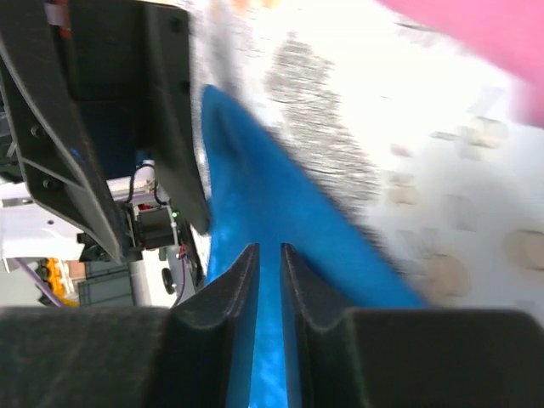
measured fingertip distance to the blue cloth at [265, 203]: 0.04 metres
